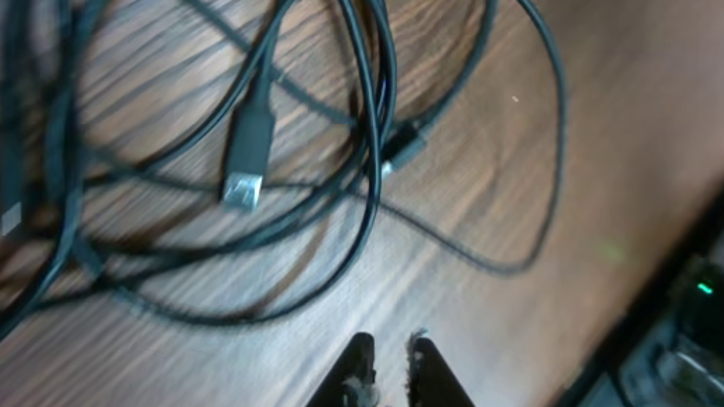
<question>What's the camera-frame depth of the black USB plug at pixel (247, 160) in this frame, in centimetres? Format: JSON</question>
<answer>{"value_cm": 16.2}</answer>
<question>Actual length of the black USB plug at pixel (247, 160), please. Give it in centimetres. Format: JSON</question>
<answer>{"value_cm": 4.3}</answer>
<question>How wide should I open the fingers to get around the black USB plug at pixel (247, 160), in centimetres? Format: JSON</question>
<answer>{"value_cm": 1.4}</answer>
